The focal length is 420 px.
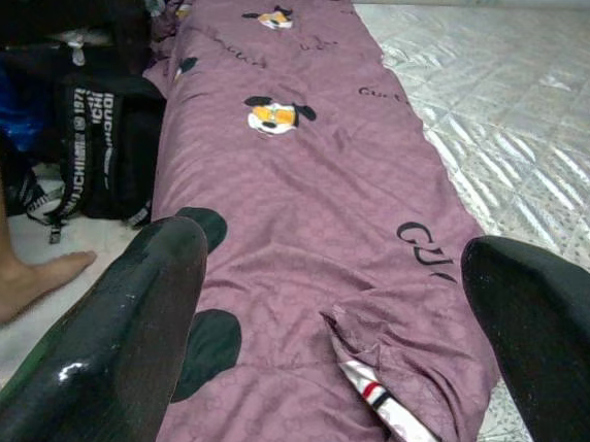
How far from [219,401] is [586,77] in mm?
1122

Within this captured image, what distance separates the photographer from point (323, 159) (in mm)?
651

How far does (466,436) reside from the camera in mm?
321

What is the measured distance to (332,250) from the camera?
0.504 m

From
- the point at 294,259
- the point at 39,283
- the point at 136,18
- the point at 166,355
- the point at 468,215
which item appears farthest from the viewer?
the point at 136,18

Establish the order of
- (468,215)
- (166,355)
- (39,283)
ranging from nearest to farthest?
(166,355) < (468,215) < (39,283)

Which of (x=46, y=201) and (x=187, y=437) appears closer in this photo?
(x=187, y=437)

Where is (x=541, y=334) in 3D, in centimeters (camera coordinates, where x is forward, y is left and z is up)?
(7.0, -4.2, -1.9)

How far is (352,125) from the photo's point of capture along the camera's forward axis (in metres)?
0.722

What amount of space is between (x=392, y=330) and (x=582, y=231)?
0.400 meters

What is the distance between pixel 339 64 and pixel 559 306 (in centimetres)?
90.2

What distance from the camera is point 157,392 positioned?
75 mm

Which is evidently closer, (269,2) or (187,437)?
(187,437)

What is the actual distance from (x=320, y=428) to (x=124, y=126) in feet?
2.838

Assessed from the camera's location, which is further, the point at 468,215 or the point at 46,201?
the point at 46,201

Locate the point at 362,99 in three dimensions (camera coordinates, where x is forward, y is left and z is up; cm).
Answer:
(79.2, -12.8, 23.1)

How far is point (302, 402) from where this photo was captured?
14.42 inches

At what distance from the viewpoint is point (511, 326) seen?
0.080 m

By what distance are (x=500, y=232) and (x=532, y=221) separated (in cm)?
6.6

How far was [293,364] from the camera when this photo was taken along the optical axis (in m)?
0.399

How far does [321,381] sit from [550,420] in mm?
334

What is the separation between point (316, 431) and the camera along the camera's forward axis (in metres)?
0.349

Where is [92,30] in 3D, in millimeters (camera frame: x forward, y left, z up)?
(953, 452, 427)
